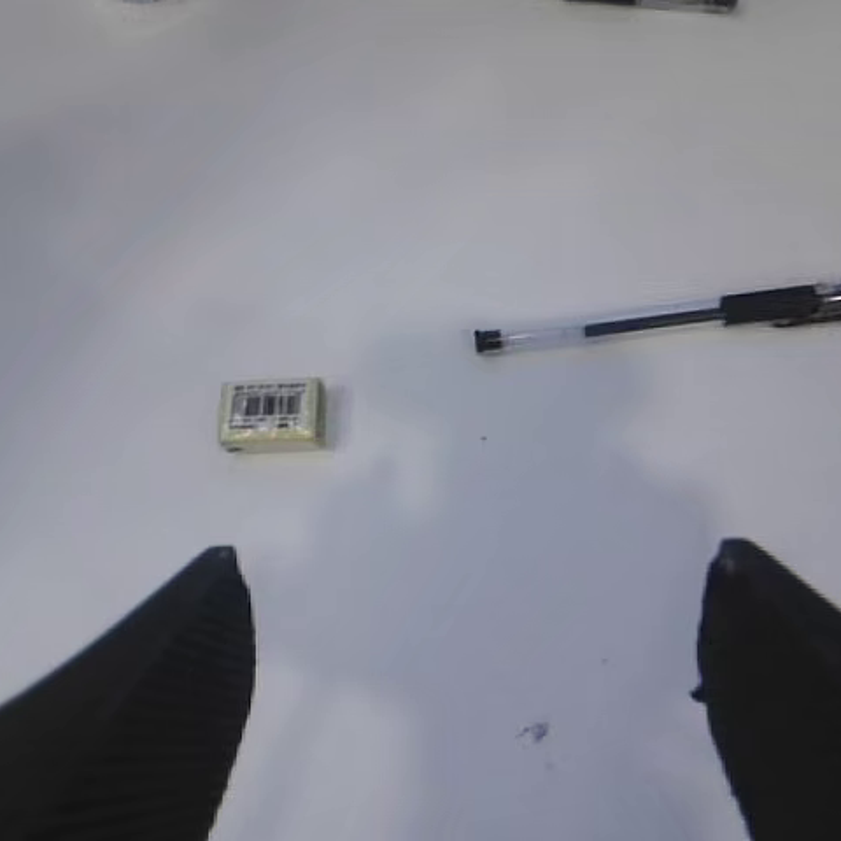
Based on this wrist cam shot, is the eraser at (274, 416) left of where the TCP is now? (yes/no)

yes

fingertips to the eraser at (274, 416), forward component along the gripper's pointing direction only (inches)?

5.9

